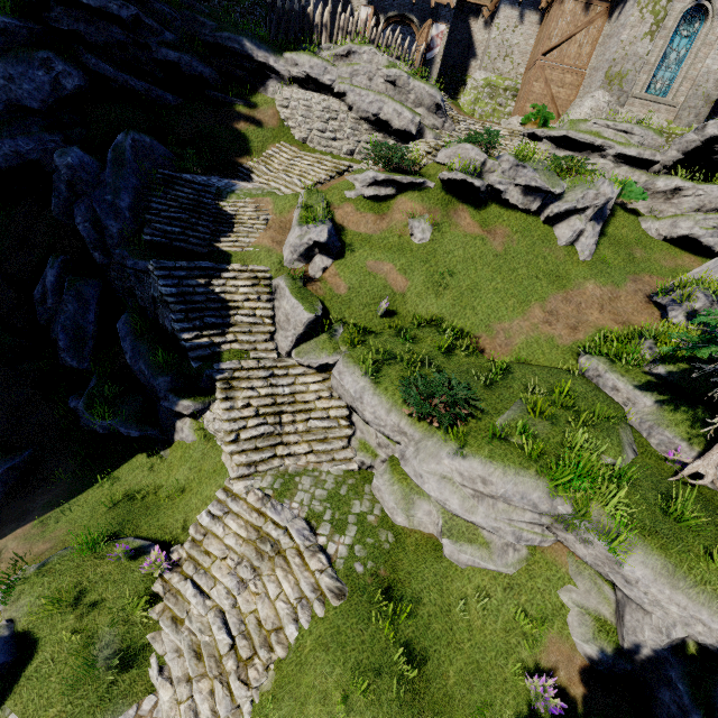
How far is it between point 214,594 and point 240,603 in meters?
0.69

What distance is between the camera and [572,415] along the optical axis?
9.70m

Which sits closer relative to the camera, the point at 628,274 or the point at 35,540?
the point at 35,540

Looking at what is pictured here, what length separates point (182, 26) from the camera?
17.5 meters

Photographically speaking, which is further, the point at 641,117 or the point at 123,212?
the point at 641,117

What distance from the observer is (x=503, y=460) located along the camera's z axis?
7816 millimetres

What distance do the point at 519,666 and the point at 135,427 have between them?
38.1ft

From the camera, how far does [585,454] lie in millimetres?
7469

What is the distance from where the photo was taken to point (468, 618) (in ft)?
24.6

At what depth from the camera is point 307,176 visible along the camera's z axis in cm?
1680

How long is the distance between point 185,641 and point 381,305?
10796mm

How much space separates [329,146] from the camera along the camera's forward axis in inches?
800

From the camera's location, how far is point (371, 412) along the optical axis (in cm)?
1018

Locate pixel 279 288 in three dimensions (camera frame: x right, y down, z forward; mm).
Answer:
(-2898, -2570, 13156)

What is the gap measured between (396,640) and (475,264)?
13.0 meters

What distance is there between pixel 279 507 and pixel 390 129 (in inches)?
790

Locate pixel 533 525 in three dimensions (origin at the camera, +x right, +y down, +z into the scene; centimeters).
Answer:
(373, 357, 768)

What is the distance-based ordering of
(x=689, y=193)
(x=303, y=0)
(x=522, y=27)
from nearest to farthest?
(x=689, y=193) → (x=303, y=0) → (x=522, y=27)

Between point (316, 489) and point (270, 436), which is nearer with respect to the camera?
point (316, 489)

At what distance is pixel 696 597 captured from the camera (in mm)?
6027

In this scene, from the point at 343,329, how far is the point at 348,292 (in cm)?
178

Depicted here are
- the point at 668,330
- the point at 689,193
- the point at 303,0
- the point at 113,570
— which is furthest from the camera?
the point at 303,0

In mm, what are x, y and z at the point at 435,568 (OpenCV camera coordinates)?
(1749, 4763, 8172)
